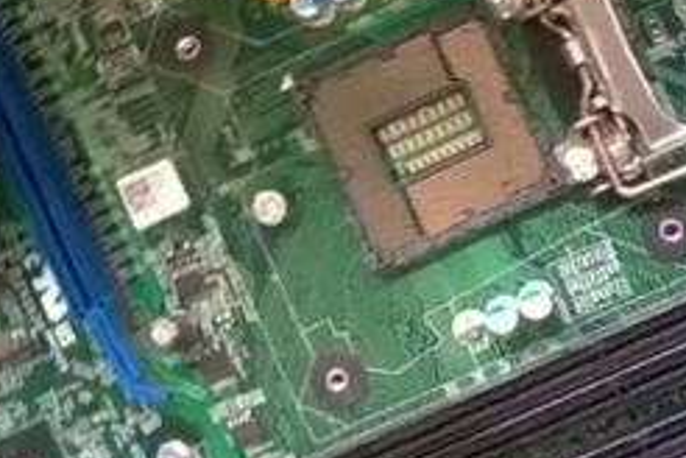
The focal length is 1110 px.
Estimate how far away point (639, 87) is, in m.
0.21
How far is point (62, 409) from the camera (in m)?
0.23
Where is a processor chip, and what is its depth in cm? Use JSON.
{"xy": [422, 124], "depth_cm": 22.6}
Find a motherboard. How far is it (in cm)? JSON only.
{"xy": [316, 199], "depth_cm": 22.9}
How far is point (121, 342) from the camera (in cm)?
22.0
